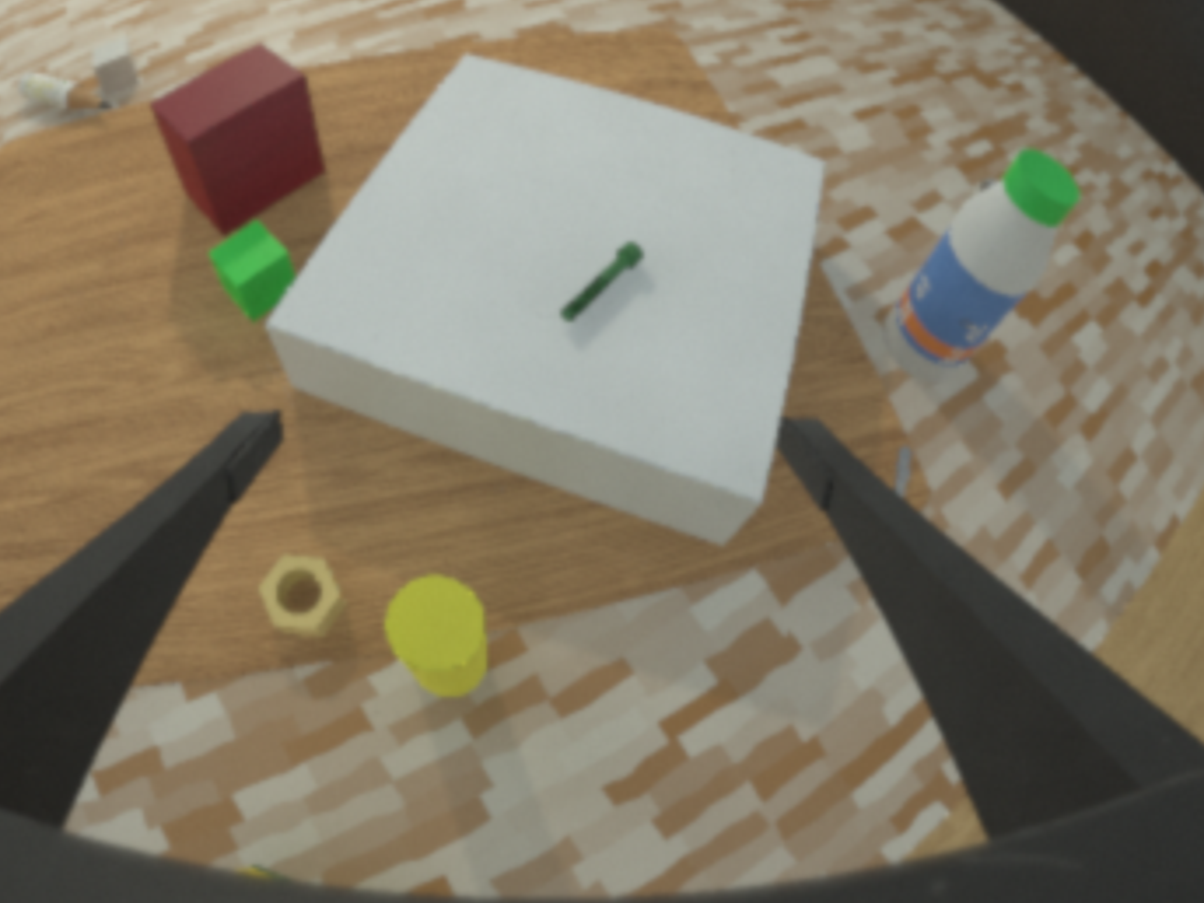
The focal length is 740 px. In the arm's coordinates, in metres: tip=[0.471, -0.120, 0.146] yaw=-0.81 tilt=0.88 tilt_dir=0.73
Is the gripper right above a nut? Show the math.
Nut: at (295, 575)
Where the gripper would land, going straight down: (512, 600)
Gap right in the image ≈ -0.078 m
Gap up in the image ≈ 0.004 m
Image right, in the arm's axes = (cos(yaw), sin(yaw)) = (cos(-0.81), sin(-0.81)) = (0.689, -0.724)
Image up, in the arm's axes = (-sin(yaw), cos(yaw)) = (0.724, 0.689)
Move = gap right × image right + gap up × image up = -0.078 × (0.689, -0.724) + 0.004 × (0.724, 0.689) = (-0.051, 0.059) m
Target = tip + move = (0.471, -0.120) + (-0.051, 0.059) = (0.420, -0.061) m
Length of the move = √((-0.051)² + 0.059²) = 0.078 m
Lined up (within 0.02 m)? 0.078 ≥ 0.02, so no
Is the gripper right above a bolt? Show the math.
Bolt: at (603, 281)
Where the gripper would land, going straight down: (512, 600)
Gap right in the image ≈ 0.029 m
Gap up in the image ≈ 0.103 m
Image right, in the arm's axes = (cos(yaw), sin(yaw)) = (cos(-0.81), sin(-0.81)) = (0.689, -0.724)
Image up, in the arm's axes = (-sin(yaw), cos(yaw)) = (0.724, 0.689)
Move = gap right × image right + gap up × image up = 0.029 × (0.689, -0.724) + 0.103 × (0.724, 0.689) = (0.095, 0.050) m
Target = tip + move = (0.471, -0.120) + (0.095, 0.050) = (0.566, -0.070) m
Length of the move = √(0.095² + 0.050²) = 0.107 m
Lined up (within 0.02 m)? 0.107 ≥ 0.02, so no
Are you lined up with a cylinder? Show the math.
Cylinder: at (439, 635)
Where the gripper would land, going straight down: (512, 600)
Gap right in the image ≈ -0.021 m
Gap up in the image ≈ -0.026 m
Image right, in the arm's axes = (cos(yaw), sin(yaw)) = (cos(-0.81), sin(-0.81)) = (0.689, -0.724)
Image up, in the arm's axes = (-sin(yaw), cos(yaw)) = (0.724, 0.689)
Move = gap right × image right + gap up × image up = -0.021 × (0.689, -0.724) + (-0.026) × (0.724, 0.689) = (-0.033, -0.003) m
Target = tip + move = (0.471, -0.120) + (-0.033, -0.003) = (0.438, -0.123) m
Length of the move = √((-0.033)² + (-0.003)²) = 0.033 m
Lined up (within 0.02 m)? 0.033 ≥ 0.02, so no
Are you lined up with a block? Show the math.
Block: at (253, 271)
Where the gripper would land, going straight down: (512, 600)
Gap right in the image ≈ -0.113 m
Gap up in the image ≈ 0.125 m
Image right, in the arm's axes = (cos(yaw), sin(yaw)) = (cos(-0.81), sin(-0.81)) = (0.689, -0.724)
Image up, in the arm's axes = (-sin(yaw), cos(yaw)) = (0.724, 0.689)
Move = gap right × image right + gap up × image up = -0.113 × (0.689, -0.724) + 0.125 × (0.724, 0.689) = (0.013, 0.168) m
Target = tip + move = (0.471, -0.120) + (0.013, 0.168) = (0.484, 0.048) m
Length of the move = √(0.013² + 0.168²) = 0.169 m
Lined up (within 0.02 m)? 0.169 ≥ 0.02, so no
